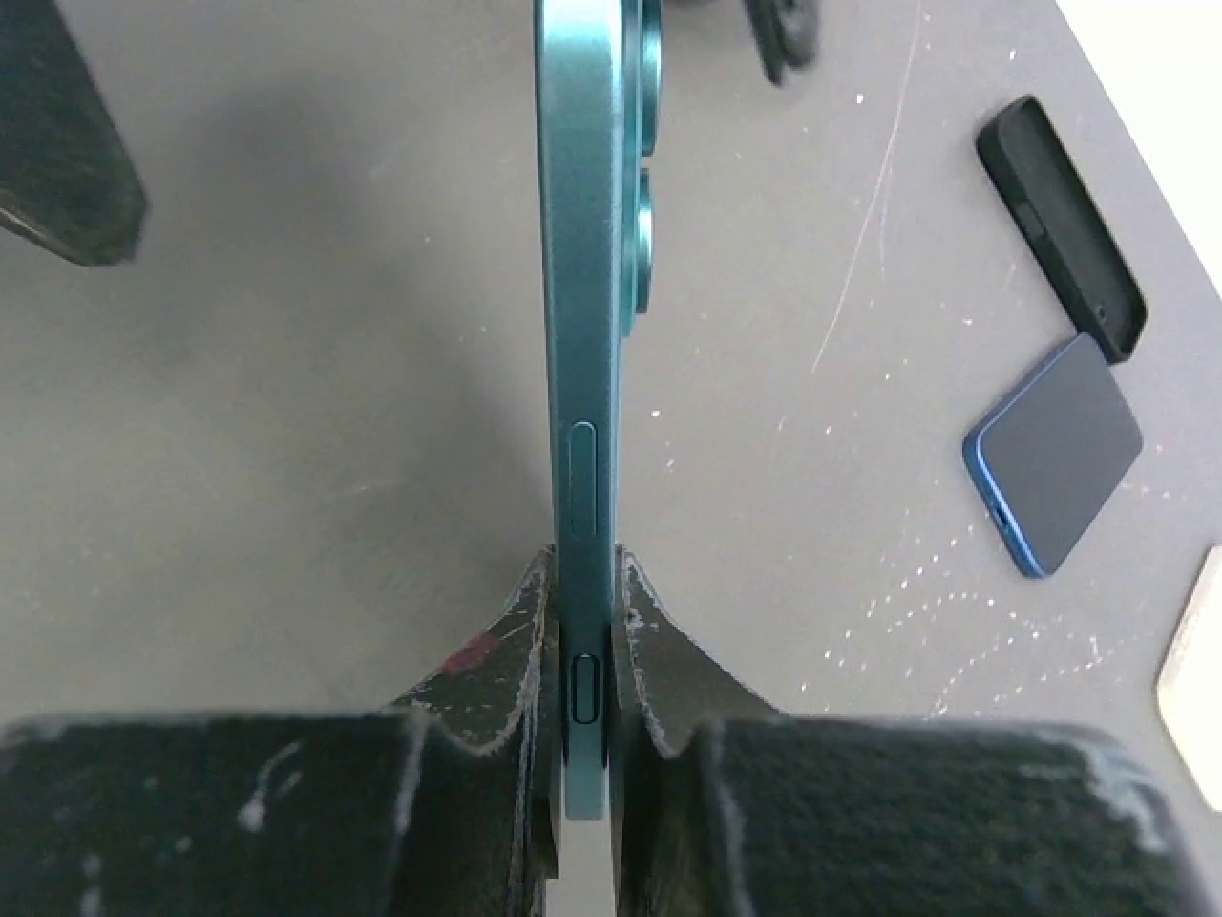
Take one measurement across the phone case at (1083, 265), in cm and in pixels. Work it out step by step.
Real size ≈ 15.4 cm
Edge pixels: (1001, 113), (1131, 354)
Size in the image = √((1131 - 1001)² + (354 - 113)²) = 274 px
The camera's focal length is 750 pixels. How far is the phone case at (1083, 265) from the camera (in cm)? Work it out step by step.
Depth = focal length · real size / size in the image = 750 · 15.4 / 274 = 42.2 cm
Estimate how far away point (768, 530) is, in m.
0.24
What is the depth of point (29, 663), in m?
0.14
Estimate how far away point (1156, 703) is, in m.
0.36
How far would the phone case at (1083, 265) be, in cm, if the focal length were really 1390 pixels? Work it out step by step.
Depth = focal length · real size / size in the image = 1390 · 15.4 / 274 = 78.1 cm
